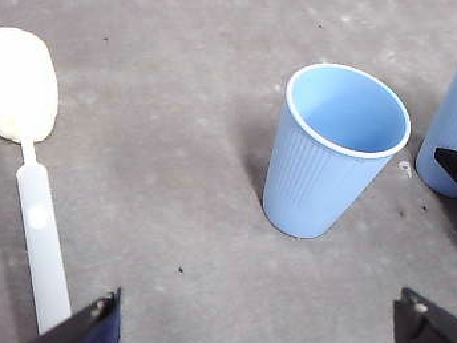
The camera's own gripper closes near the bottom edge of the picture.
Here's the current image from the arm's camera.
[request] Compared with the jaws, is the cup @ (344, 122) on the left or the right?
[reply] right
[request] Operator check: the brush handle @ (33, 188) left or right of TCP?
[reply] left
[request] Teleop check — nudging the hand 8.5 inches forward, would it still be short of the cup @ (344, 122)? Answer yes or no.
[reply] yes
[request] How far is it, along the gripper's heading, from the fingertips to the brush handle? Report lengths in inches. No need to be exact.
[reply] 10 inches
